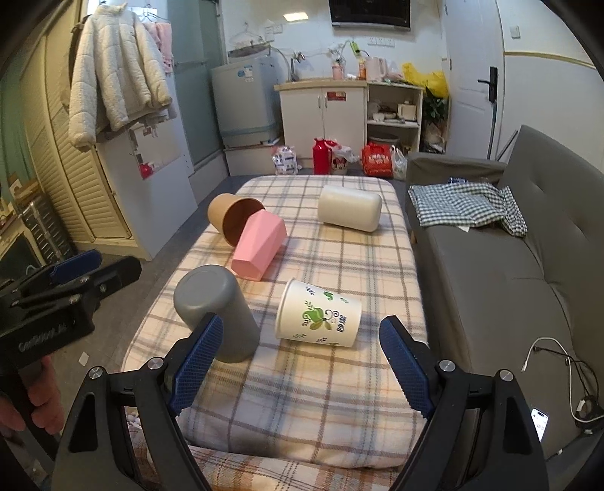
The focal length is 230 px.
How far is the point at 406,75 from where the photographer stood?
1.440 metres

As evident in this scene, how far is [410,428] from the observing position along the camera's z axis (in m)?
0.163

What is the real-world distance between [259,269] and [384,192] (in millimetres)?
361

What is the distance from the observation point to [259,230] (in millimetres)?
335

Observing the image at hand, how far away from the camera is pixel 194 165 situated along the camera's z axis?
63.04 inches

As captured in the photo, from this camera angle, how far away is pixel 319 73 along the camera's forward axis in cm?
170.9

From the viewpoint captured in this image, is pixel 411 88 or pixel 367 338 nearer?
pixel 367 338

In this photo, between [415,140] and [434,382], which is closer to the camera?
[434,382]

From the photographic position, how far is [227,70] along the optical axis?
1388 mm

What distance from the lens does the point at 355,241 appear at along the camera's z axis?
0.389 metres

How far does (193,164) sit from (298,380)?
5.961ft

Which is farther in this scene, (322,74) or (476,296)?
(322,74)

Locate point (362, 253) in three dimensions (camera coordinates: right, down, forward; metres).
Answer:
(0.095, 0.001, 0.364)

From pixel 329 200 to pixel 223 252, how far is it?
0.206m

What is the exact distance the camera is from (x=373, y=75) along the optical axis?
145.1 centimetres

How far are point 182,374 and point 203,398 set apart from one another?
0.193m

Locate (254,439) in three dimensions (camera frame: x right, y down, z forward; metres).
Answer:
(-0.047, 0.183, 0.171)

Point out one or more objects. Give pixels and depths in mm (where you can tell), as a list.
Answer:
- cream cup [348, 208]: 376 mm
- grey sofa [509, 272]
- pink faceted cup [259, 246]: 321 mm
- checked cloth [468, 206]: 741 mm
- brown cup [234, 219]: 380 mm
